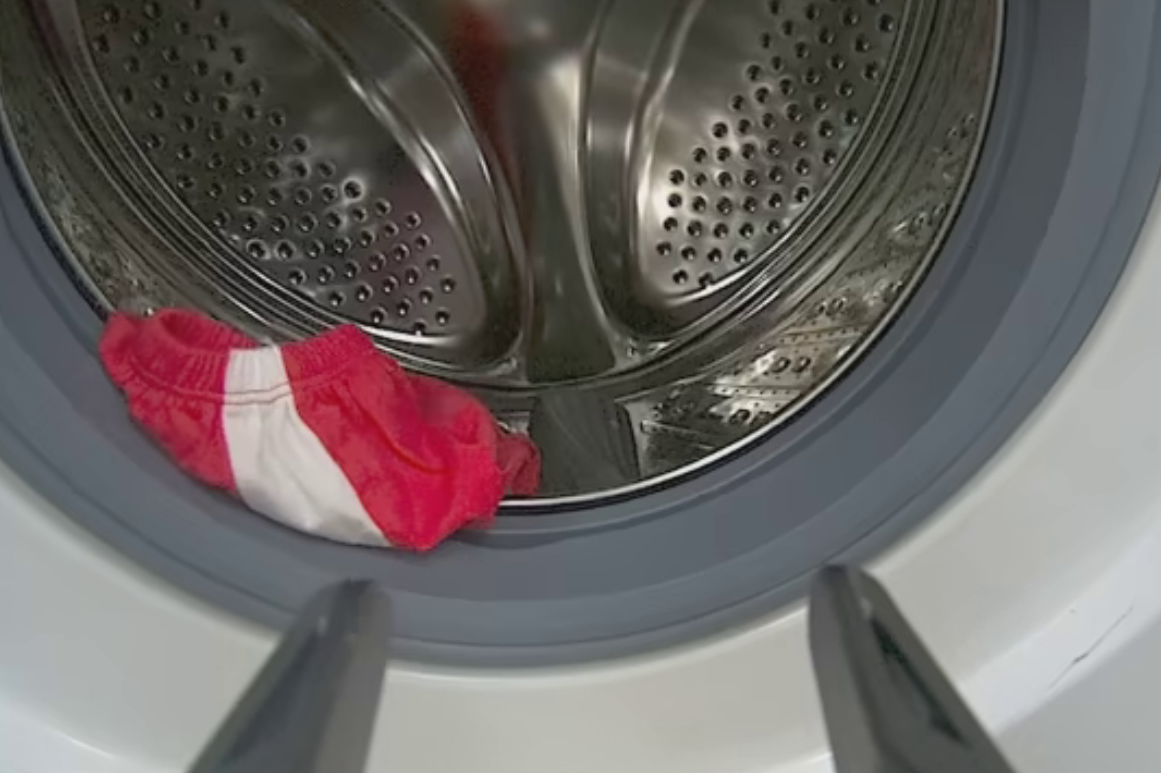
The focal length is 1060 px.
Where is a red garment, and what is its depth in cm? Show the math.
Position in the image: (362, 456)
Opposite edges: (113, 318), (490, 514)
Span in the image = √((490 − 113)² + (514 − 318)²) = 425 px
Physical span ≈ 12.9 cm
Depth = focal length × physical span / span in the image = 1060 × 12.9 / 425 = 32.2 cm
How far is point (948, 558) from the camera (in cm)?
33.0
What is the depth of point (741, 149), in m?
0.566
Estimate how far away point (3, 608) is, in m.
0.294
